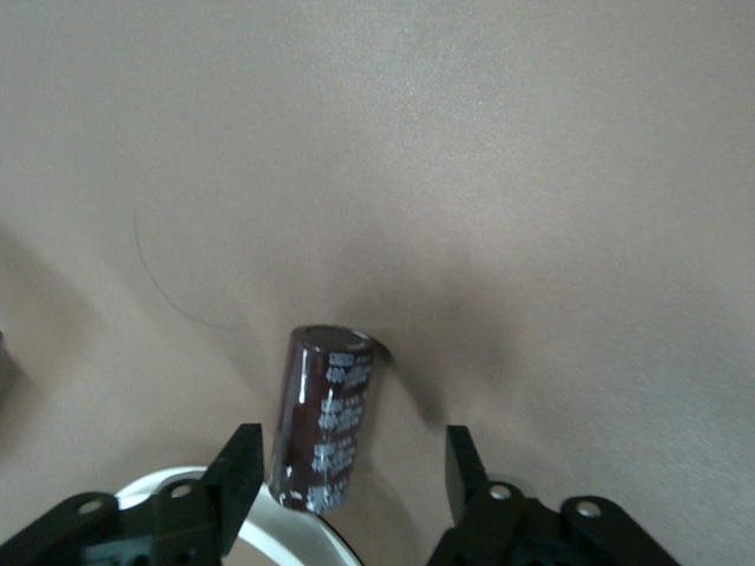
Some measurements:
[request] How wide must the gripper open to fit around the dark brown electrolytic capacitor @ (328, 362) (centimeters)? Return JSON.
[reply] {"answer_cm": 2.7}
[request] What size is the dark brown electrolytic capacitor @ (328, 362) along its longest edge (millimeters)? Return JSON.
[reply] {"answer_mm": 64}
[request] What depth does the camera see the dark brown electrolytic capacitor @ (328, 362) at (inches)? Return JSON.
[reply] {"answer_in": 5.7}
